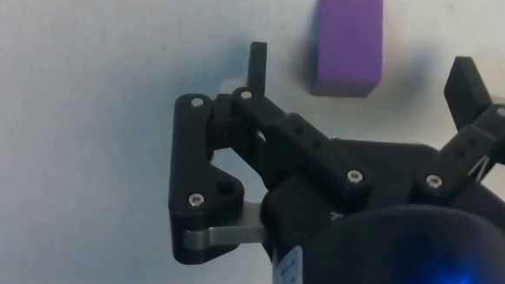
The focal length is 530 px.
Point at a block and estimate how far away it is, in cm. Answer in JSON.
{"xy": [350, 14], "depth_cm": 23.7}
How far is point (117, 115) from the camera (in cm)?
28.2
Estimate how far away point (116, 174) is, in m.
0.307
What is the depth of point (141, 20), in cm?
25.0
